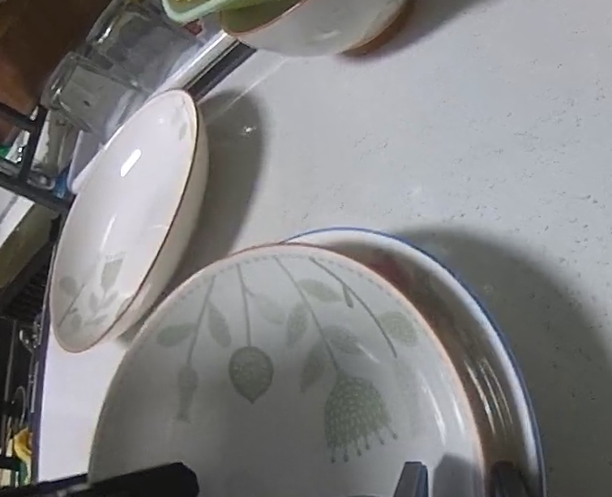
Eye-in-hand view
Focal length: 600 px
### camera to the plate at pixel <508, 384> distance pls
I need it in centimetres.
14 cm

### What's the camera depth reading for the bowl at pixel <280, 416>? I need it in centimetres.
21 cm

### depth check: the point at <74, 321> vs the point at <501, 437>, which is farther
the point at <74, 321>

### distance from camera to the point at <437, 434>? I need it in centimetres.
16 cm

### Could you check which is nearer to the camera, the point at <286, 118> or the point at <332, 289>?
the point at <332, 289>

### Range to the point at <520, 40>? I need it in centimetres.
25 cm

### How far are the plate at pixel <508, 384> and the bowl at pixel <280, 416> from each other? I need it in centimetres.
10 cm

